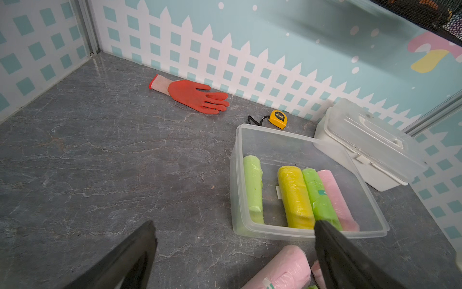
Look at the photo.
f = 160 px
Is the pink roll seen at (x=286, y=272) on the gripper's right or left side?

right

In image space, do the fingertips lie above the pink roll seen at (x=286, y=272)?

yes

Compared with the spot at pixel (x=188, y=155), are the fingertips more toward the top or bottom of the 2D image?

bottom

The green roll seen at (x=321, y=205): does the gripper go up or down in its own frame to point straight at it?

down

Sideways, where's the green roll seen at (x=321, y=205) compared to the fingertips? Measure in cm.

right 18.5 centimetres

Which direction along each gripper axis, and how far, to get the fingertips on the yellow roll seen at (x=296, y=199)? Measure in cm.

right 12.7 centimetres, down 15.9 centimetres and forward 17.9 centimetres

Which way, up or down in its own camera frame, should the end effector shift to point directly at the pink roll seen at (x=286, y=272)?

down

